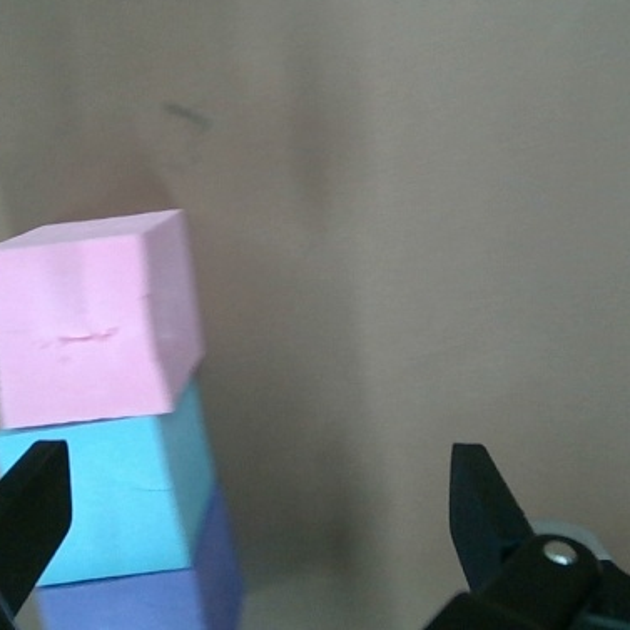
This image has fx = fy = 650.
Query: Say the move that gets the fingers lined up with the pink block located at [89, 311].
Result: The planar move that aligns the end effector with the pink block located at [89, 311] is 6.0 cm to the left and 3.3 cm up.
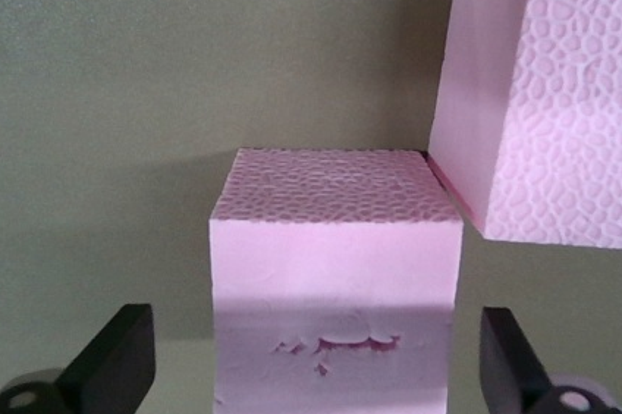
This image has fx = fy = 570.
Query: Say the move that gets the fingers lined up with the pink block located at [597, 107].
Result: The planar move that aligns the end effector with the pink block located at [597, 107] is 6.5 cm to the right and 6.9 cm up.
